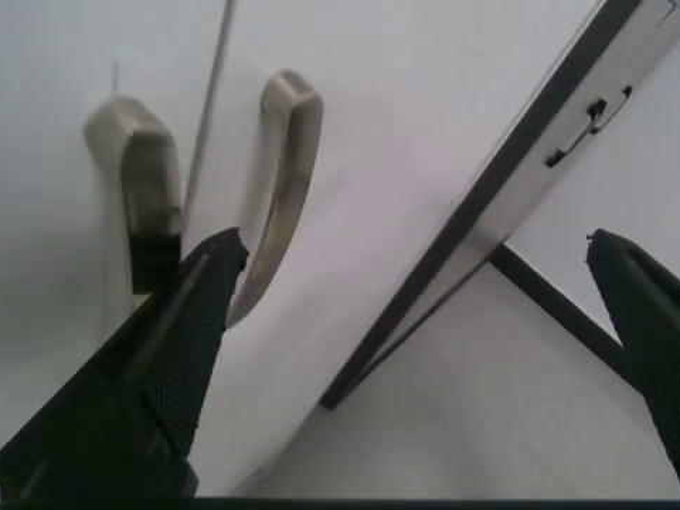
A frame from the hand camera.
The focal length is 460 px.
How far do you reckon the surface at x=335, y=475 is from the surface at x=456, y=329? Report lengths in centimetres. 52.8 centimetres
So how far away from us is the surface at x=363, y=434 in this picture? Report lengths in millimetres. 941 millimetres
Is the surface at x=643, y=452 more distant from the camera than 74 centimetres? Yep
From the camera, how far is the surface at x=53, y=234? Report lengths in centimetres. 13.6 centimetres
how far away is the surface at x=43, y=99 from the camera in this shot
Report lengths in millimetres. 115 millimetres
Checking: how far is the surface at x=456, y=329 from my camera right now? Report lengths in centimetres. 123.0 centimetres
